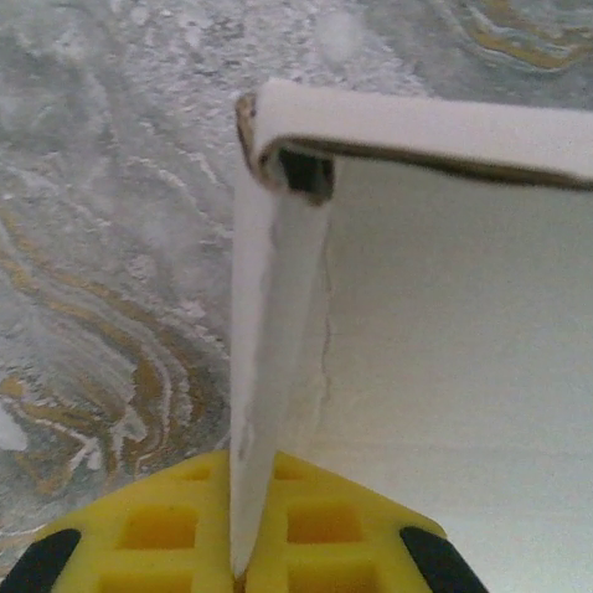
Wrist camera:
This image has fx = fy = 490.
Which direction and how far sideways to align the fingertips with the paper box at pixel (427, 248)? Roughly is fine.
Right by 45mm.
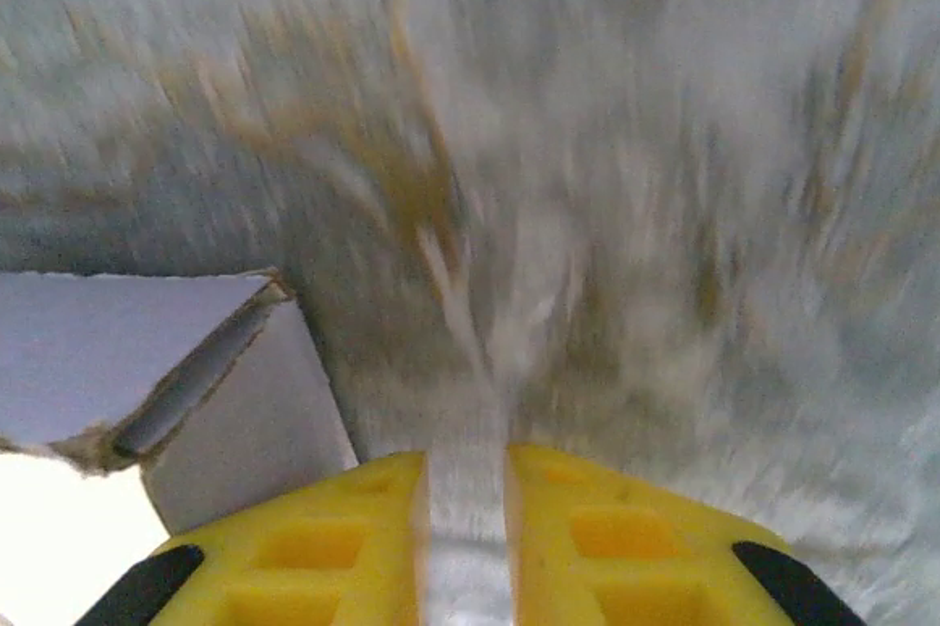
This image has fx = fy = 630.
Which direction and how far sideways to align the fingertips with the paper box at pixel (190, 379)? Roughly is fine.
Left by 31mm.
